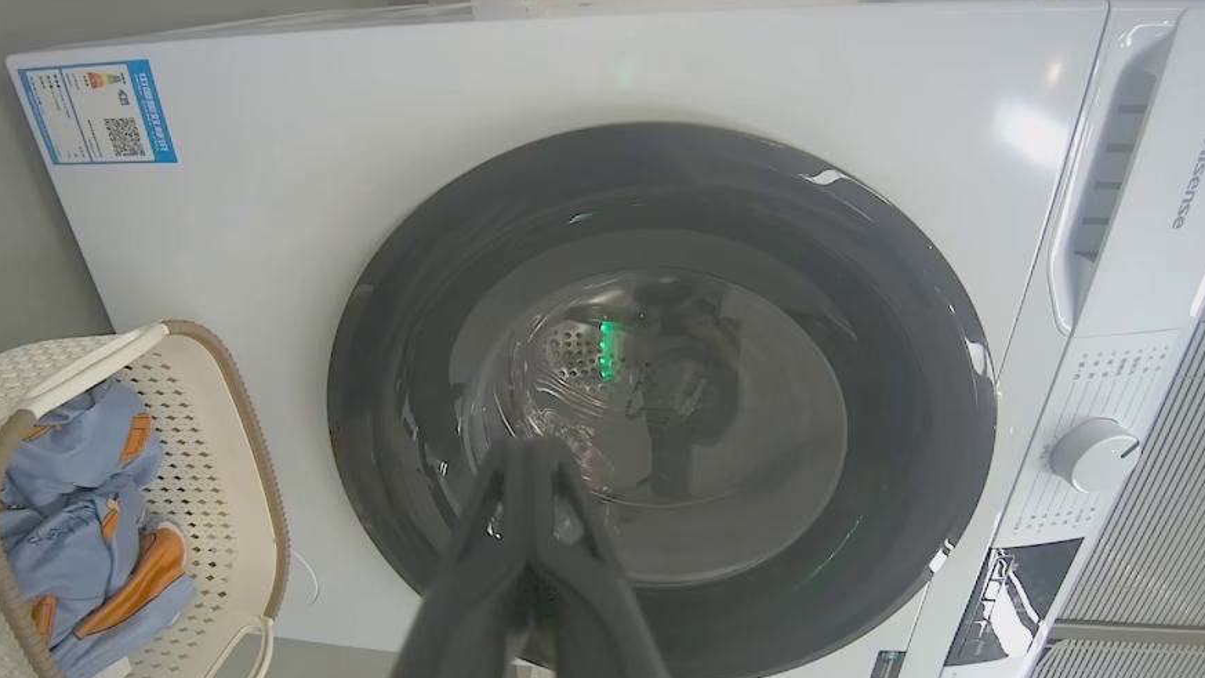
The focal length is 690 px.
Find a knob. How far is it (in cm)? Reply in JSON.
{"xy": [1095, 452], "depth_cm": 45.7}
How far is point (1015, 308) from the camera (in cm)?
42.7
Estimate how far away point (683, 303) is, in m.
0.473
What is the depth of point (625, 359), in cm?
51.4
